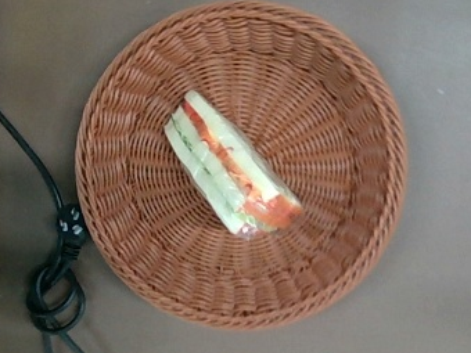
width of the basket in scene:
29.0 cm
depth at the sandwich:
42.8 cm
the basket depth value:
48.7 cm
